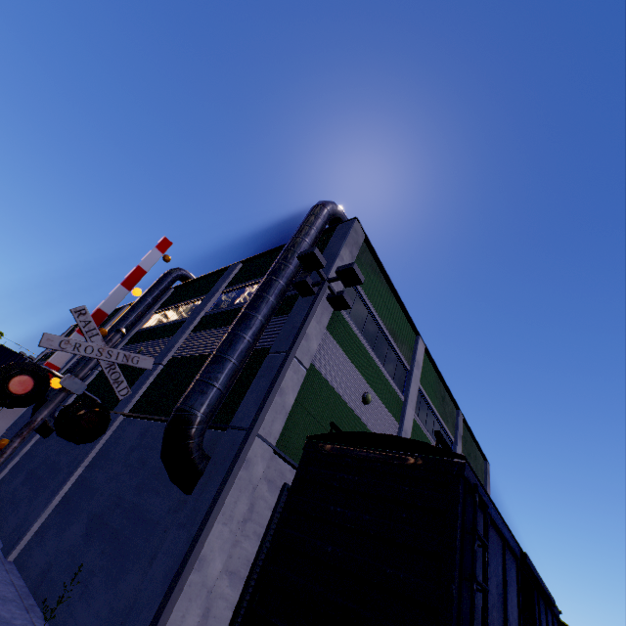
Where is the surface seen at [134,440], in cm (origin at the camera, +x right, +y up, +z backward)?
(-625, -447, -1096)

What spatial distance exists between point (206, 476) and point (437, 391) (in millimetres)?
15944

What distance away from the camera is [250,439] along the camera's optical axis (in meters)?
6.77

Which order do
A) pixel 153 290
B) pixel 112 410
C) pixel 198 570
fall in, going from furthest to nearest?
pixel 153 290 > pixel 112 410 > pixel 198 570

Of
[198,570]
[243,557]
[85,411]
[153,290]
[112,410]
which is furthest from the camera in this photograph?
[153,290]

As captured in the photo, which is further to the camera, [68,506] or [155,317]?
[155,317]

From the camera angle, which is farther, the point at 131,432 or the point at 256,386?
the point at 131,432

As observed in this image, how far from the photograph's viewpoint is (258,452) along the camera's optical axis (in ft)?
25.8

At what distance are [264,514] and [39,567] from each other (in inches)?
268

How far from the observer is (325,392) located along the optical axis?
10.7 metres

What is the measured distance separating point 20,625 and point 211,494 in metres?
4.68

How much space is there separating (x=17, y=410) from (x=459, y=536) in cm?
700

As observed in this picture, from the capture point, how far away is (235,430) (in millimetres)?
8102

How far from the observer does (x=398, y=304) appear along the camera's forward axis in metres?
16.7

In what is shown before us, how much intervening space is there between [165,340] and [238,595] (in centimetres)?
1230

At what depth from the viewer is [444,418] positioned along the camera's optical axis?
65.2 ft

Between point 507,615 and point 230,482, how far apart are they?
5.30 m

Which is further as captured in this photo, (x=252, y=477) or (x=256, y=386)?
(x=256, y=386)

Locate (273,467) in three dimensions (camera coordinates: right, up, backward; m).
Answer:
(-1.07, -4.15, -8.44)

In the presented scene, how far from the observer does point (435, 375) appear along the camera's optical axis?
1973cm

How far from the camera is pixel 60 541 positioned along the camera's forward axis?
361 inches

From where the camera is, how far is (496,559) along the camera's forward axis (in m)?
5.43

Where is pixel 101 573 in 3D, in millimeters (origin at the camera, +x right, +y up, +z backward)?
(-5011, -6168, -7406)
